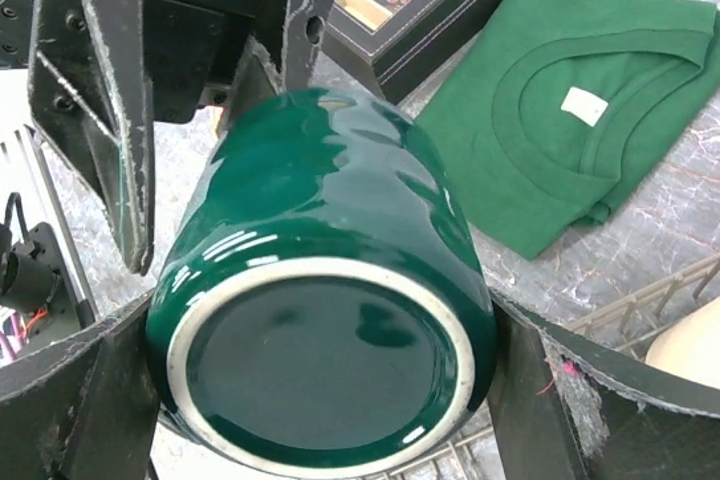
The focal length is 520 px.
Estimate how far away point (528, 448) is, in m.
0.11
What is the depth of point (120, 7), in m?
0.14
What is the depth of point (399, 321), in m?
0.11
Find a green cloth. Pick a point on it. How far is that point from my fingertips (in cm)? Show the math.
Where the fingertips would meet: at (325, 301), depth ~ 14.9 cm
Green cloth: at (533, 169), depth ~ 44.5 cm
Ahead = object depth - fingertip depth = 44.5 - 14.9 = 29.6 cm
Right of the fingertips ~ 17.5 cm
Down from the fingertips ~ -7.2 cm
Straight-line distance = sqrt(ahead**2 + right**2 + down**2) = sqrt(29.6**2 + 17.5**2 + (-7.2)**2) = 35.1 cm
